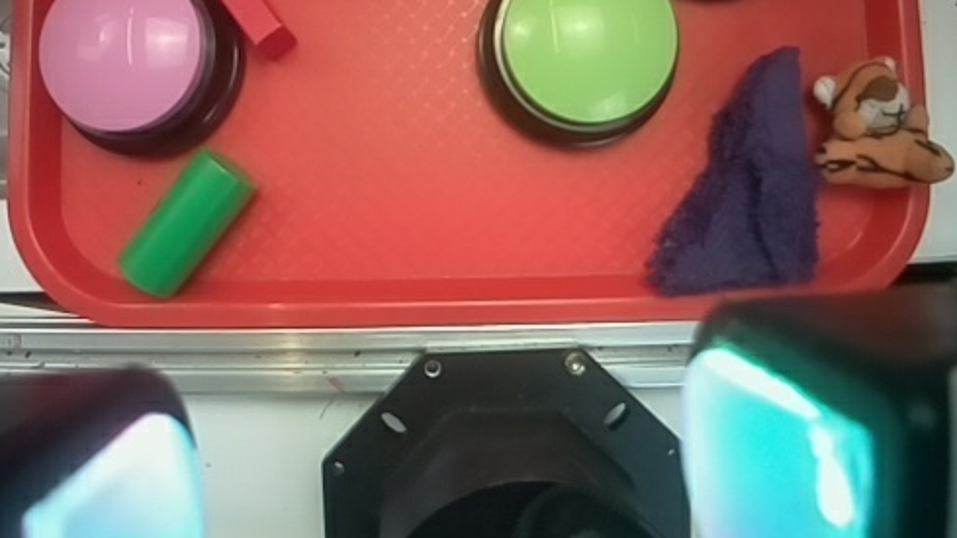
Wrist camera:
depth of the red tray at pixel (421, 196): 29.2 cm.
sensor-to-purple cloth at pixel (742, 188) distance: 28.0 cm.
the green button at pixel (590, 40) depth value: 26.3 cm.
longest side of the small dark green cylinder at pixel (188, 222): 6.6 cm.
